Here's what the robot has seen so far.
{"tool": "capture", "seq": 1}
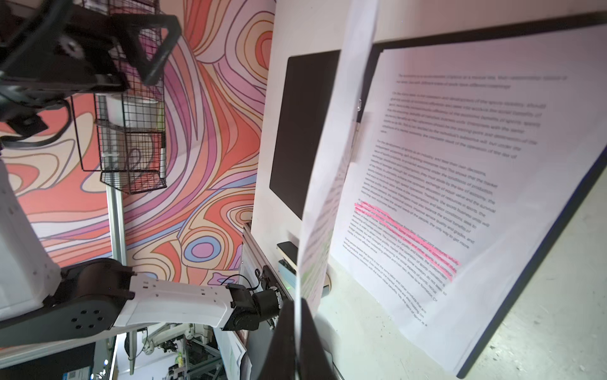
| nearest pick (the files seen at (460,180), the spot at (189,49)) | The files seen at (460,180). |
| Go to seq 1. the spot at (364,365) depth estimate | 32.5 cm. |
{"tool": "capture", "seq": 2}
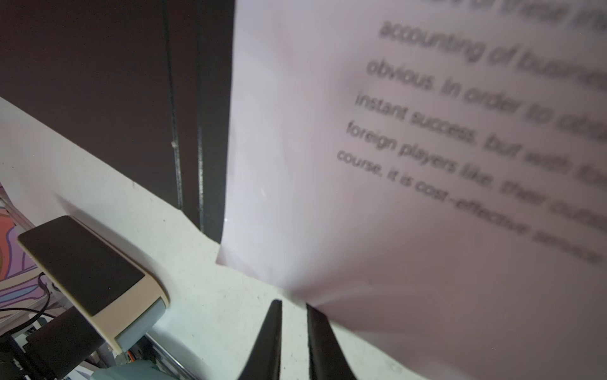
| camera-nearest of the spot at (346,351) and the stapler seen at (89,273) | The spot at (346,351). |
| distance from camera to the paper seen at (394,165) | 5.6 cm. |
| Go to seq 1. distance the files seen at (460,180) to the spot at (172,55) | 64.9 cm. |
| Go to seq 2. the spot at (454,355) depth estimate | 6.8 cm. |
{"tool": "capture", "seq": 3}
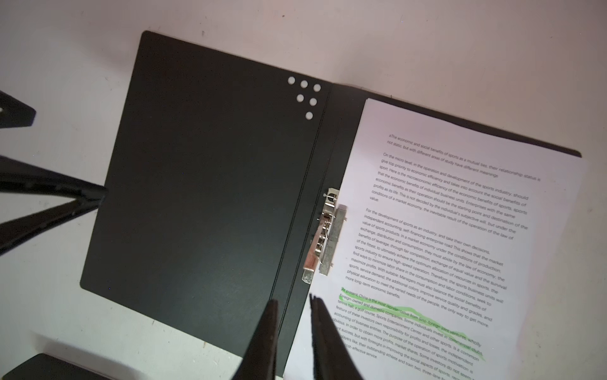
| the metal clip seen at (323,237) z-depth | 23.3 cm. |
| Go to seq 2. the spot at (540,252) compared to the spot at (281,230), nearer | The spot at (540,252). |
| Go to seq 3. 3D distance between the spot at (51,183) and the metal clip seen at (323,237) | 21.0 cm. |
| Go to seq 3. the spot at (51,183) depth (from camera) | 12.0 cm. |
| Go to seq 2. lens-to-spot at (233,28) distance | 6.2 cm. |
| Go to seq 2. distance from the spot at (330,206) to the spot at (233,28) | 5.8 cm. |
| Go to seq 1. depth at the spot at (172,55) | 53.7 cm. |
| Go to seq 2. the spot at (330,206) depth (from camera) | 6.9 cm. |
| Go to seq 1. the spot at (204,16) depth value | 54.2 cm. |
